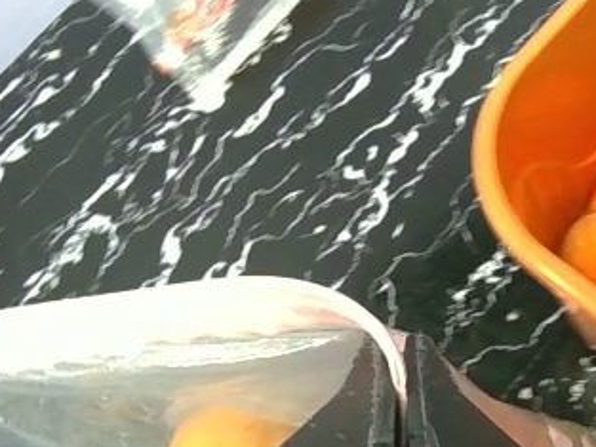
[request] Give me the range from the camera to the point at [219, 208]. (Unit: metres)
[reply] About 0.581 m.
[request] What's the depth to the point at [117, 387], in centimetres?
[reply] About 18.8 cm.
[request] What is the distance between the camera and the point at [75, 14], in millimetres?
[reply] Roughly 771 mm from the viewpoint.
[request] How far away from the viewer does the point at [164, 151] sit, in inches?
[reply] Depth: 25.0 in.
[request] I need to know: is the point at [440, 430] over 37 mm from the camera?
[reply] Yep
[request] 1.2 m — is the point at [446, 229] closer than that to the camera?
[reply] Yep
